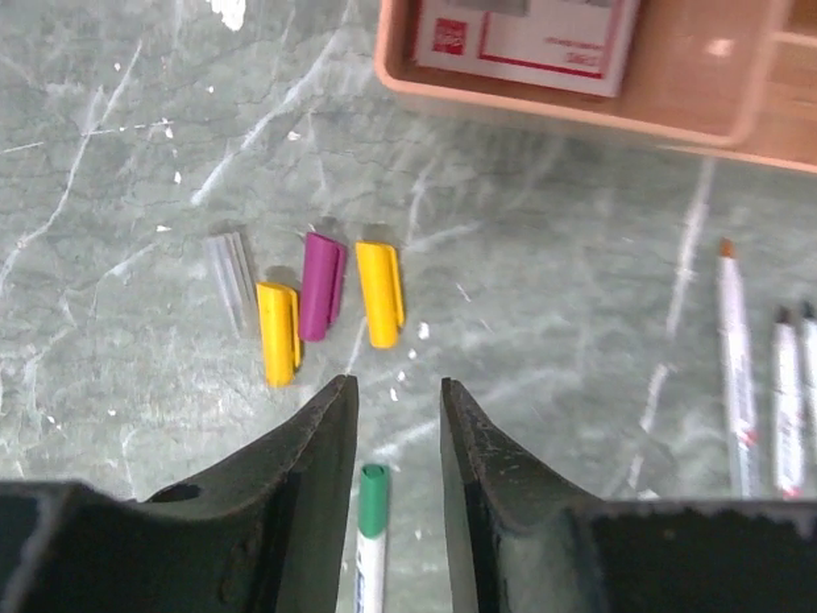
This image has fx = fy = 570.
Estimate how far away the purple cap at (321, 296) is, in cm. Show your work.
Actual size ≈ 4.0 cm
Edge pixels: (317, 340), (327, 238)
Size in pixels = √((327 − 317)² + (340 − 238)²) = 102 px
Distance = focal length × actual size / size in pixels = 570 × 4.0 / 102 = 22.4 cm
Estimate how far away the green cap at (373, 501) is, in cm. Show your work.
Actual size ≈ 3.3 cm
Edge pixels: (373, 464), (373, 537)
Size in pixels = 537 − 464 = 73 px
Distance = focal length × actual size / size in pixels = 570 × 3.3 / 73 = 25.8 cm
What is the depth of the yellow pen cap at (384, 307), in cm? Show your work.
Actual size ≈ 4.1 cm
Edge pixels: (374, 243), (391, 346)
Size in pixels = √((391 − 374)² + (346 − 243)²) = 104 px
Distance = focal length × actual size / size in pixels = 570 × 4.1 / 104 = 22.5 cm
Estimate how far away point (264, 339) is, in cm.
22.3
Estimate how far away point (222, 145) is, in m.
0.21
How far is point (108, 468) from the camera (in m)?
0.25
